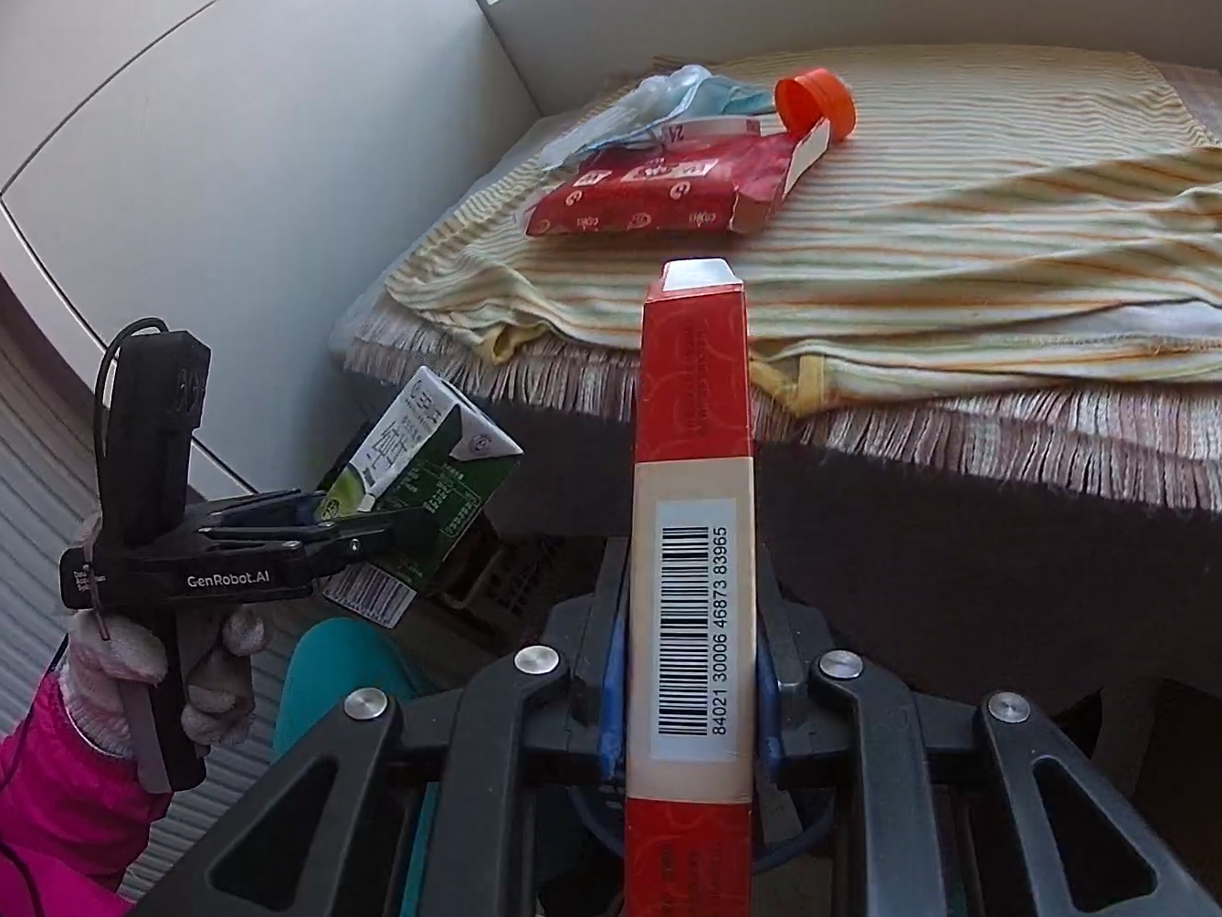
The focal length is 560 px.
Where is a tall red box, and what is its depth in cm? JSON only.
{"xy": [693, 504], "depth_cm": 9.6}
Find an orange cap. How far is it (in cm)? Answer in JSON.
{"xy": [815, 103], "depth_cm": 25.6}
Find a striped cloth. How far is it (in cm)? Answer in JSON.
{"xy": [1039, 249], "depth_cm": 17.2}
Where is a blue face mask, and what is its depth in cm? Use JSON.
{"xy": [721, 93], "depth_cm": 35.4}
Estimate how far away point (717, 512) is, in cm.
9.5
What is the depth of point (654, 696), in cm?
8.1
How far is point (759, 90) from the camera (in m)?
0.37
